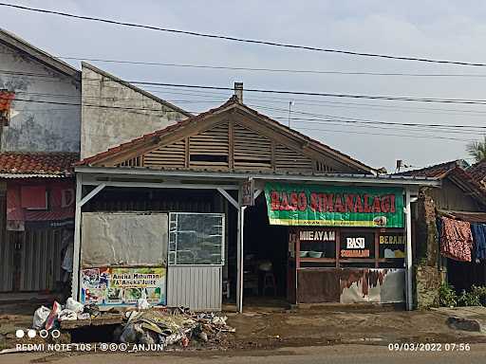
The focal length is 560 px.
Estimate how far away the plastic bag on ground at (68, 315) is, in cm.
1081.2
